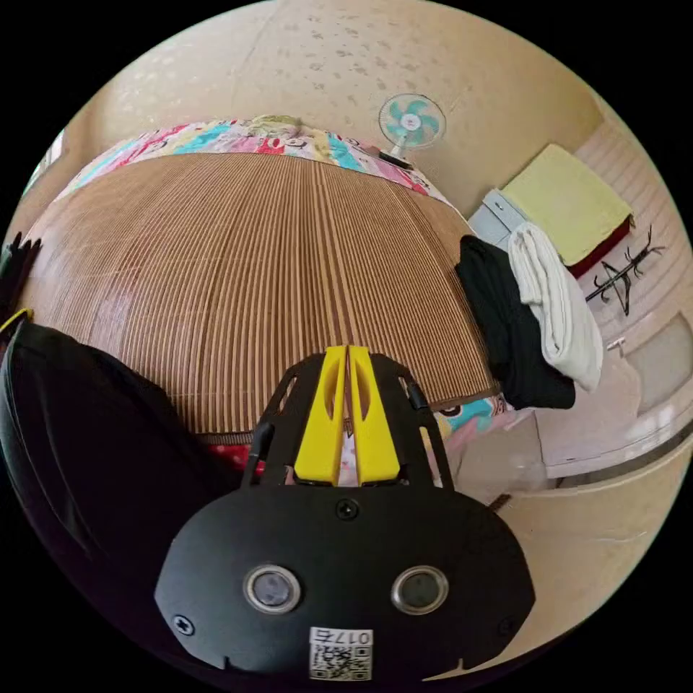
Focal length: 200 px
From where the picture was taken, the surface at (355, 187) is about 50.9 cm away.
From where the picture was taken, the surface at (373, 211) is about 46.1 cm away.
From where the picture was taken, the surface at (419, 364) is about 29.3 cm away.
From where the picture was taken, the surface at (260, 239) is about 28.7 cm away.
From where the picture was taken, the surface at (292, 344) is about 23.5 cm away.
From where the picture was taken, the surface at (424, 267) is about 41.2 cm away.
